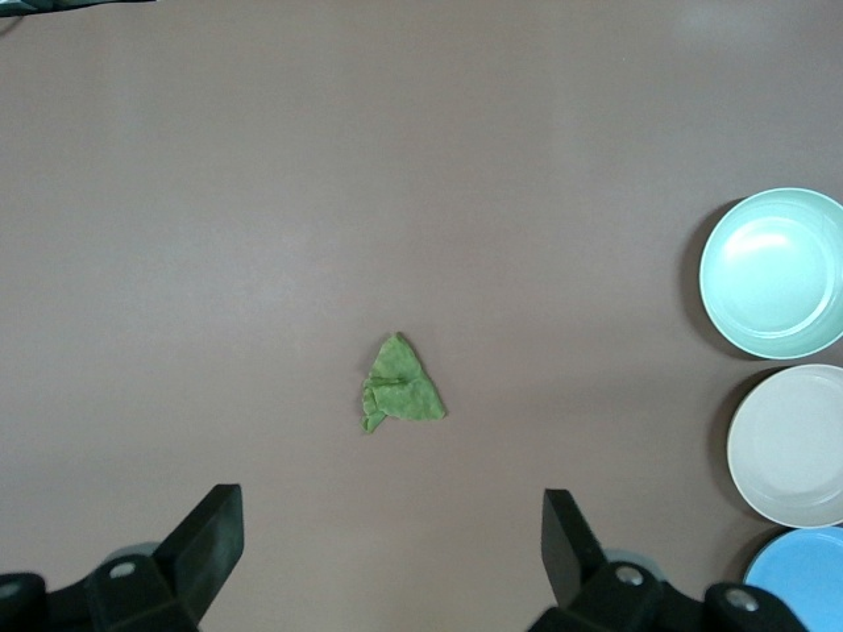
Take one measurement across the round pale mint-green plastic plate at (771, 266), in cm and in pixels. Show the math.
Actual size ≈ 19.2 cm
Edges: (771, 190), (771, 357)
Apparent size = 357 − 190 = 167 px
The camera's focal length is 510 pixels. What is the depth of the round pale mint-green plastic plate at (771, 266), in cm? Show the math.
Depth = focal length × actual size ÷ apparent size = 510 × 19.2 ÷ 167 = 58.6 cm
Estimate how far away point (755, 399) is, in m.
0.593
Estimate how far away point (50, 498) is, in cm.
62.1
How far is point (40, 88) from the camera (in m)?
0.591
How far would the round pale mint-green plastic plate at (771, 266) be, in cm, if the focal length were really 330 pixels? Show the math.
Depth = focal length × actual size ÷ apparent size = 330 × 19.2 ÷ 167 = 37.9 cm
